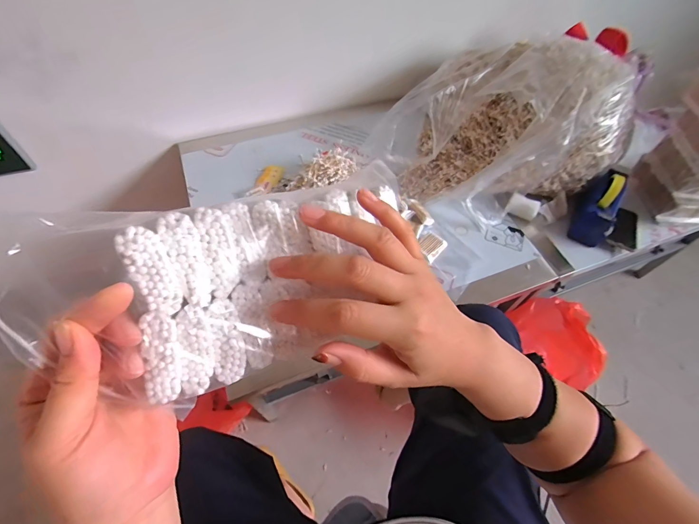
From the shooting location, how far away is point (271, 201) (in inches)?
8.79

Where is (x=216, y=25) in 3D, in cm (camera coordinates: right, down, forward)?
(-39.1, -69.4, 100.7)

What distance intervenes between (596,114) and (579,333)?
53.3 cm

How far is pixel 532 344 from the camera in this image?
3.849ft

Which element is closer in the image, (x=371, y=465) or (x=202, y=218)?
(x=202, y=218)

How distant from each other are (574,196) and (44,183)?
1458 mm

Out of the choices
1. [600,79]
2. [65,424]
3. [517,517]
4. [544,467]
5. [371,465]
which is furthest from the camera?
[371,465]

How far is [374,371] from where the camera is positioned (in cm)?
21.2

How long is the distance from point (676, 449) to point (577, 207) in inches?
54.81

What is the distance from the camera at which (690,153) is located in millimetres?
961

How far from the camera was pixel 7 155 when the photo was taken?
892mm

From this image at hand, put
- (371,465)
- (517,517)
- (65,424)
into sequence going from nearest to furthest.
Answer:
(65,424)
(517,517)
(371,465)

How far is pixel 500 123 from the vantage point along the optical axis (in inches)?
39.40

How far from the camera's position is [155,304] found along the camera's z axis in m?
0.19

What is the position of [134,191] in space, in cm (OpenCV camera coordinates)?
(-62.5, -20.6, 99.9)

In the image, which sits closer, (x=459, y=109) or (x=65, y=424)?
(x=65, y=424)

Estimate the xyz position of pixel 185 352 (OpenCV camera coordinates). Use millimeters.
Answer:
(-96, 53, 202)

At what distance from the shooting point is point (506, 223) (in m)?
0.92

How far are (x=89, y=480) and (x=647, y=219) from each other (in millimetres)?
1324

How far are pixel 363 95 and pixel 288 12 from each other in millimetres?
322

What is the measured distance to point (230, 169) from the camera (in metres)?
0.99

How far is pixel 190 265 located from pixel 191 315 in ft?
0.09
